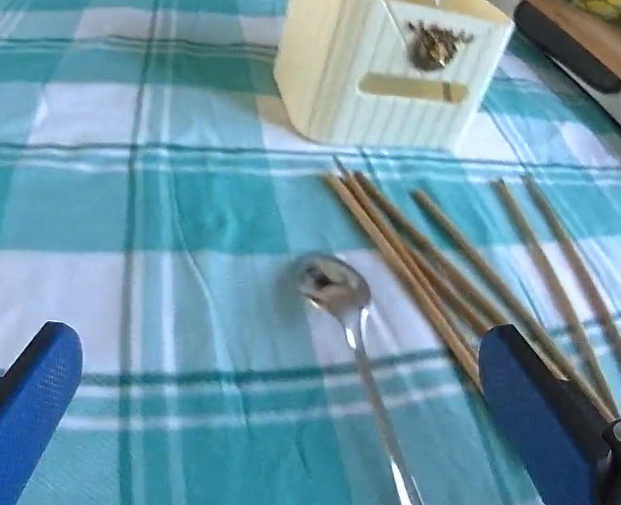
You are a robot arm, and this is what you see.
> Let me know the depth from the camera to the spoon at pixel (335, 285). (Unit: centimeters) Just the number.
28.2
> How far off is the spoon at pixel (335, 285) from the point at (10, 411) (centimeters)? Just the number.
21.8
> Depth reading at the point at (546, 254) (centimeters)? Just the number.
35.1
